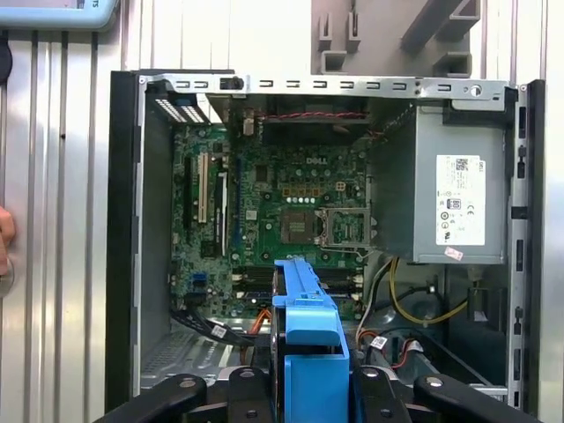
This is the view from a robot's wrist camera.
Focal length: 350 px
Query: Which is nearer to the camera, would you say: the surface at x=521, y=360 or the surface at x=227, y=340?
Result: surface at x=521, y=360
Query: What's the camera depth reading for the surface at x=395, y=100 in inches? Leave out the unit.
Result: 11.6
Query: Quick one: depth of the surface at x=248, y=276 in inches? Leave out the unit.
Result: 17.2
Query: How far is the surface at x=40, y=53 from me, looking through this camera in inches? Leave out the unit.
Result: 18.4
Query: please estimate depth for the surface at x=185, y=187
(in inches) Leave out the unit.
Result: 17.3
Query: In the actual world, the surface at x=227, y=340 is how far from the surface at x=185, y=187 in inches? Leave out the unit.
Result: 7.6
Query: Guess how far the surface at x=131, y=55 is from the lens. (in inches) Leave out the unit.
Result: 18.3
